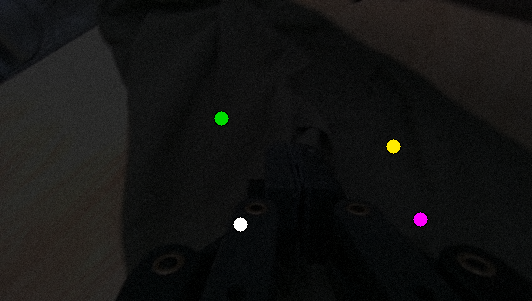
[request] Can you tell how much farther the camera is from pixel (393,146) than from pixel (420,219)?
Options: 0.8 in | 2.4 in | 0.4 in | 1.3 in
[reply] 1.3 in
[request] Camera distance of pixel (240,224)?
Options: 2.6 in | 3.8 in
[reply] 2.6 in
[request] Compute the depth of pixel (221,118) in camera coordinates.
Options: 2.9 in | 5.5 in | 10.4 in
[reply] 10.4 in
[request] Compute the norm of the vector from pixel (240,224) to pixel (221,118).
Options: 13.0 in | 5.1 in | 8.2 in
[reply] 8.2 in
